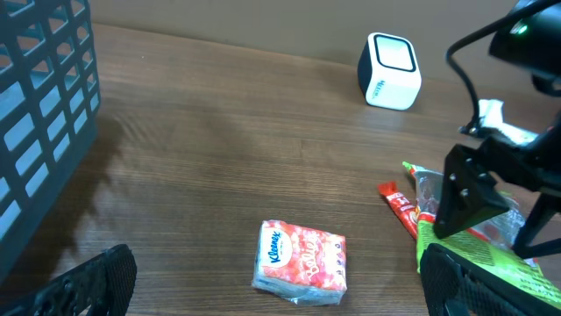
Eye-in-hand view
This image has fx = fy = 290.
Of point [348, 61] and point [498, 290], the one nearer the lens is point [498, 290].
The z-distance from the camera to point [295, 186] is 0.321 metres.
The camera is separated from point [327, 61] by 0.598 metres.
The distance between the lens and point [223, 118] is 0.387 metres.
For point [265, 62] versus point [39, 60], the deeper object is point [265, 62].
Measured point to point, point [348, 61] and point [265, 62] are 0.190 metres apart.
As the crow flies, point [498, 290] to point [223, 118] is 0.358 metres.
